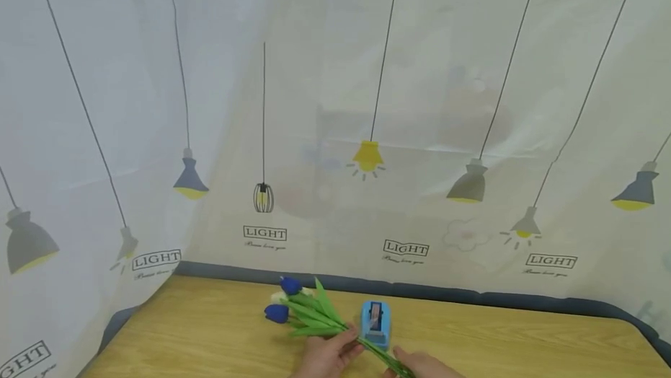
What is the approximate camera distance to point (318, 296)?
63.1 centimetres

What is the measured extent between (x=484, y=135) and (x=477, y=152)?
0.106 feet

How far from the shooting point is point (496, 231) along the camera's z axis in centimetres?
68.9

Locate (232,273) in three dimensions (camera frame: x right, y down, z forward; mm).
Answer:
(-234, 212, 800)

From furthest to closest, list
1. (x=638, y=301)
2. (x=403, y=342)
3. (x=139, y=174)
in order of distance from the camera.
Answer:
(x=638, y=301)
(x=403, y=342)
(x=139, y=174)

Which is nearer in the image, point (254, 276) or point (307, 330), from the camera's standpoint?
point (307, 330)

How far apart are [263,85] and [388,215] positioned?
346 millimetres

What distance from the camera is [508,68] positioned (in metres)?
0.57

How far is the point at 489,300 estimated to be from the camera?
767 millimetres

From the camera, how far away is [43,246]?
473 mm

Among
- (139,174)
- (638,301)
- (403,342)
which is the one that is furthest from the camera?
(638,301)

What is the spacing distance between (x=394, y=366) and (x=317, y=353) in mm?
126

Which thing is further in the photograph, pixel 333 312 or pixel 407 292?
pixel 407 292

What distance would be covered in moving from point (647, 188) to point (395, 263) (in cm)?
45.7

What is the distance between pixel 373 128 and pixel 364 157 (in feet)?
0.19

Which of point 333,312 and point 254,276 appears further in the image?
point 254,276

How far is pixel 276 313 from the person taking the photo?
2.018 feet

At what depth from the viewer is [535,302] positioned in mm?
763

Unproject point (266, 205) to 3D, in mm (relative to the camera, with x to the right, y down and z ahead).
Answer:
(-137, 37, 714)

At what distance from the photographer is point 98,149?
511 millimetres

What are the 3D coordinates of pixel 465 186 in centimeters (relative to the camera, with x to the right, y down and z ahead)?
(22.9, -0.4, 65.0)

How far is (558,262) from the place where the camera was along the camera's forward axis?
0.72m

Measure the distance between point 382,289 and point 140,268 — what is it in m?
0.50
